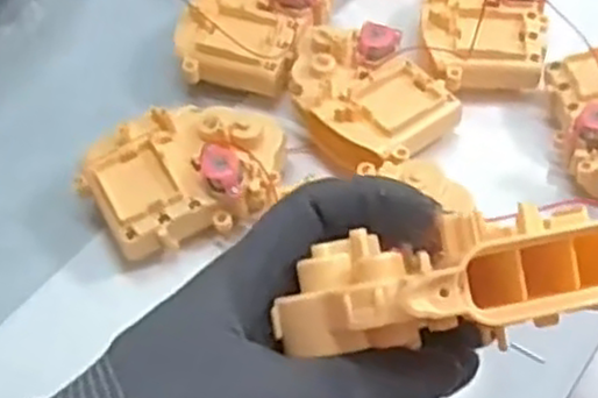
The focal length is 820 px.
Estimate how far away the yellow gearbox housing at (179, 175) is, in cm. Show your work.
Endpoints: (80, 195), (282, 127)
Physical size ≈ 10.7 cm
Apparent size = √((282 − 80)² + (195 − 127)²) = 213 px
Depth = focal length × physical size / apparent size = 820 × 10.7 / 213 = 41.2 cm
